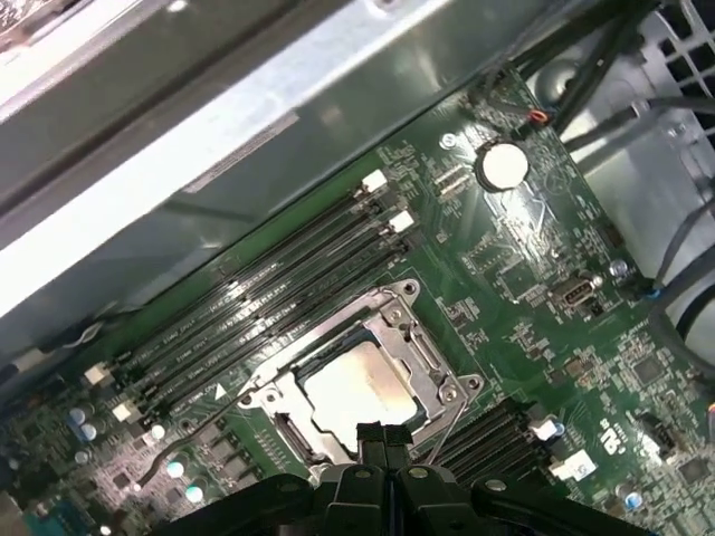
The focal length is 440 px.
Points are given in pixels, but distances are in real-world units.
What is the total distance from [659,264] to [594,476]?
114 mm

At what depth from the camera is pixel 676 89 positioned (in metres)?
0.213

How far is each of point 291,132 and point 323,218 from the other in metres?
0.099

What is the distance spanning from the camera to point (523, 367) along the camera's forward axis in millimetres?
217

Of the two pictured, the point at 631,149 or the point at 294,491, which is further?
the point at 631,149

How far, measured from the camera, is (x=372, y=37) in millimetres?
57

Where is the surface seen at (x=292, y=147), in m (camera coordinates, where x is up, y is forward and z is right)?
(0.034, 0.121, -0.018)

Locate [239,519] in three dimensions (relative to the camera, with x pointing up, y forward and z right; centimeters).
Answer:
(-5.2, 9.3, -2.5)

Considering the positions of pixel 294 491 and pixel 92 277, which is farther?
pixel 92 277

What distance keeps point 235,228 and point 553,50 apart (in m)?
0.177

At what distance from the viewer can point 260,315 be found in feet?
0.690

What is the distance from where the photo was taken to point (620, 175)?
0.733 ft

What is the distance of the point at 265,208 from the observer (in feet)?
0.607

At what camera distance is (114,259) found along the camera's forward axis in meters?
0.120

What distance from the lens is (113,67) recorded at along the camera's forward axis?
5.5cm

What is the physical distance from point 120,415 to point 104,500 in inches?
2.31

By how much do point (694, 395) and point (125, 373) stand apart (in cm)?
27.8

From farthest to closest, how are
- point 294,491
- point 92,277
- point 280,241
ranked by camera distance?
point 280,241 > point 92,277 > point 294,491

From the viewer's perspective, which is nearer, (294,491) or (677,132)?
(294,491)

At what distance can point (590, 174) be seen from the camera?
22.3 centimetres

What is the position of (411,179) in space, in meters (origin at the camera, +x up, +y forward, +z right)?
(0.044, 0.207, 0.025)

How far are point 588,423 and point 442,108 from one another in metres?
0.171

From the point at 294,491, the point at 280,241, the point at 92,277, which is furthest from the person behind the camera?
the point at 280,241
